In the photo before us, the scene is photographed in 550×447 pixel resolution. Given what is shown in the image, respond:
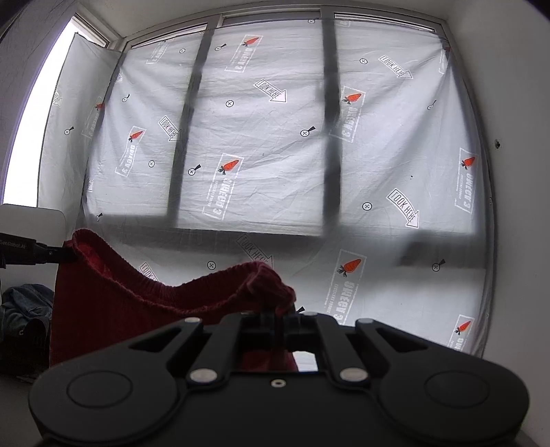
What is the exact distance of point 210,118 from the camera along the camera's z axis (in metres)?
0.826

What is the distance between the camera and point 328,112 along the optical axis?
76.8 cm

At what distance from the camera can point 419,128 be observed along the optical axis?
0.720 meters

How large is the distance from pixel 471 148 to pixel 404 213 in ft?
1.282

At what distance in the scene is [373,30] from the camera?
746 millimetres

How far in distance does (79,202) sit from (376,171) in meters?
1.242

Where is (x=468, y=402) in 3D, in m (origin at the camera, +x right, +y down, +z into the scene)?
(0.043, 0.037, 0.037)

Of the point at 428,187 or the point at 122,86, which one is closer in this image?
the point at 428,187

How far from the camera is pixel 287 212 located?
780 millimetres

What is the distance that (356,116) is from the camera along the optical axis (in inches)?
29.69

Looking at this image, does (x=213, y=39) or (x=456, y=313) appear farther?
(x=213, y=39)

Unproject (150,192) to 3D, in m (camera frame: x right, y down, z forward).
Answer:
(-0.483, -0.172, 0.853)

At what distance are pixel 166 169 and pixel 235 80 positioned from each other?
42.0cm

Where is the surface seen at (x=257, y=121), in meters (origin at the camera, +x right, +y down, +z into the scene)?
(-0.076, -0.395, 0.801)

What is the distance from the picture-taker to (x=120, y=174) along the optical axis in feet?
2.889

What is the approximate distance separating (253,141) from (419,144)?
55.6 centimetres

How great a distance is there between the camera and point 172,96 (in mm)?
856

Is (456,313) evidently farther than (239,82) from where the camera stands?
No

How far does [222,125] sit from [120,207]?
0.514 m

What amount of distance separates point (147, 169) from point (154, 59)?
59.9 centimetres

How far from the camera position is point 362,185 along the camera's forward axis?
2.460 ft
